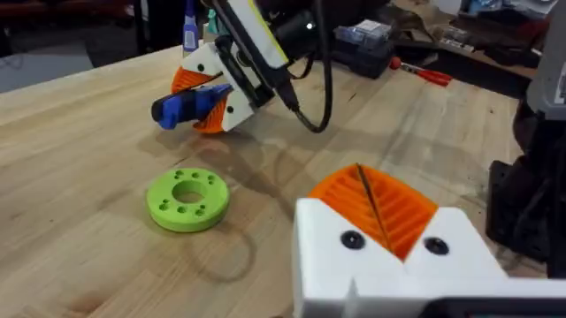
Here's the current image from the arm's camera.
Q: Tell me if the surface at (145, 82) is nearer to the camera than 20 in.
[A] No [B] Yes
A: [A] No
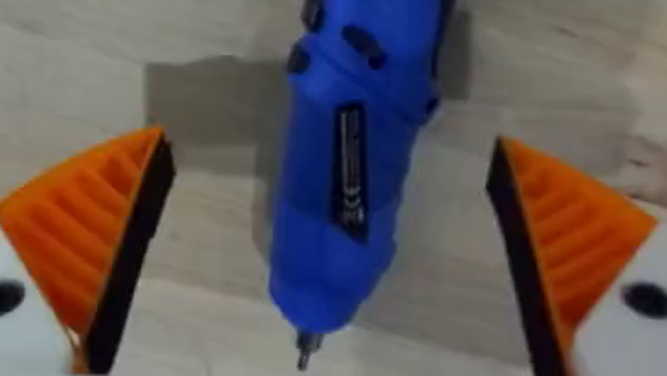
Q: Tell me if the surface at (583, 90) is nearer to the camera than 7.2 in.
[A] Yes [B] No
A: [B] No
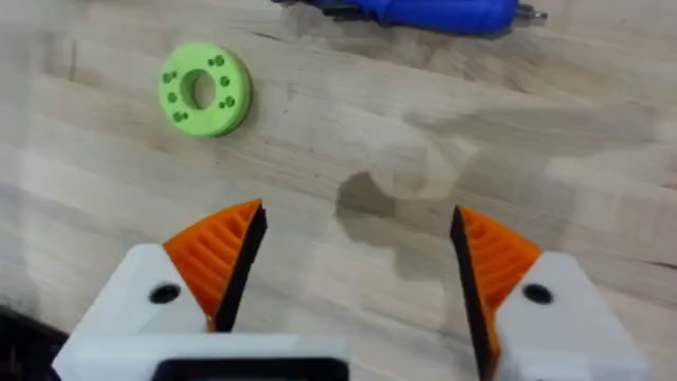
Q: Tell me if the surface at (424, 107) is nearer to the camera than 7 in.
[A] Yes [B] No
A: [B] No
